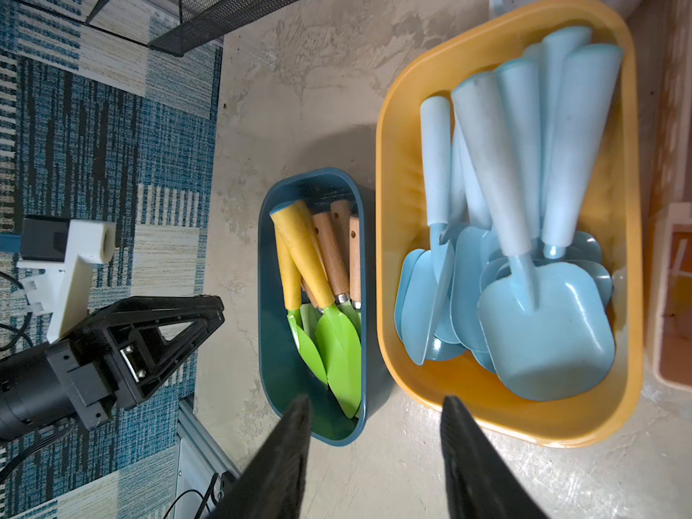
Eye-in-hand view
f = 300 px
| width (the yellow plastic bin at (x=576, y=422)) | 16.4 centimetres |
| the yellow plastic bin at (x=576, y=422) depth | 17.4 centimetres |
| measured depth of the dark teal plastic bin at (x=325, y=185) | 31.8 centimetres |
